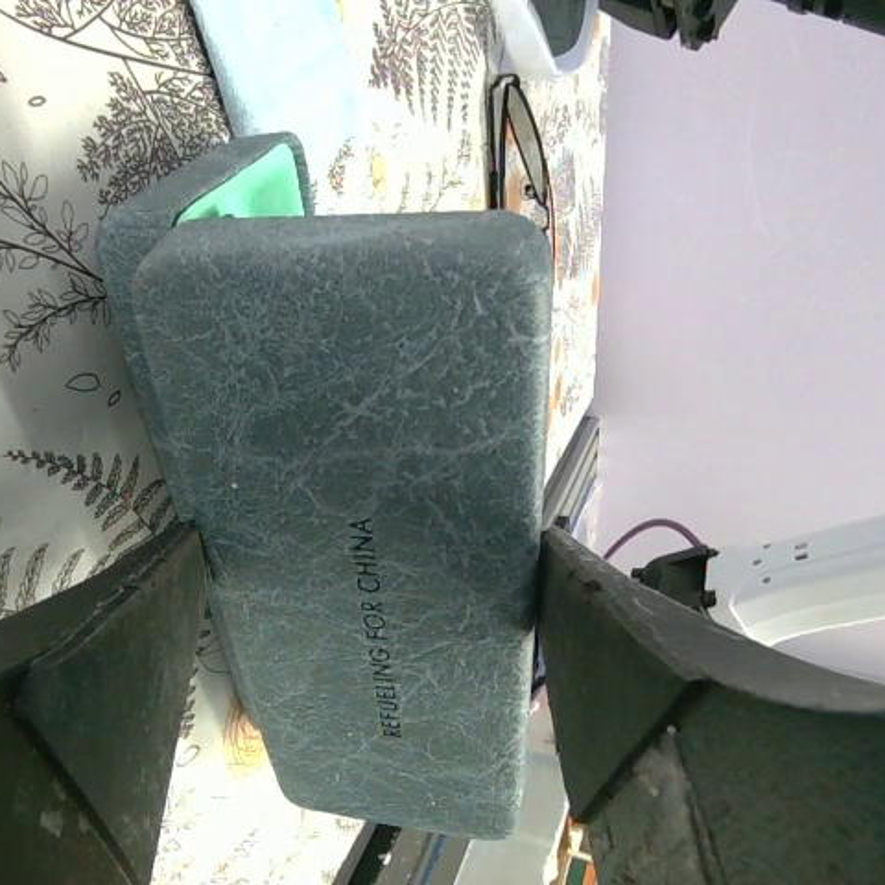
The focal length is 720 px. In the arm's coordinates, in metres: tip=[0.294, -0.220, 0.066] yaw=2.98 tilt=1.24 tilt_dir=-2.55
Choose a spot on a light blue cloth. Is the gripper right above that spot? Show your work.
Light blue cloth: at (275, 50)
Going straight down, the gripper lands at: (153, 511)
Offset right in the image ≈ 0.045 m
Offset up in the image ≈ 0.119 m
Image right, in the arm's axes = (cos(yaw), sin(yaw)) = (cos(2.98), sin(2.98)) = (-0.987, 0.161)
Image up, in the arm's axes = (-sin(yaw), cos(yaw)) = (-0.161, -0.987)
Move = offset right × image right + offset up × image up = 0.045 × (-0.987, 0.161) + 0.119 × (-0.161, -0.987) = (-0.064, -0.110) m
Target = tip + move = (0.294, -0.220) + (-0.064, -0.110) = (0.230, -0.330) m
Length of the move = √((-0.064)² + (-0.110)²) = 0.127 m
Lined up (within 0.02 m)? 0.127 ≥ 0.02, so no
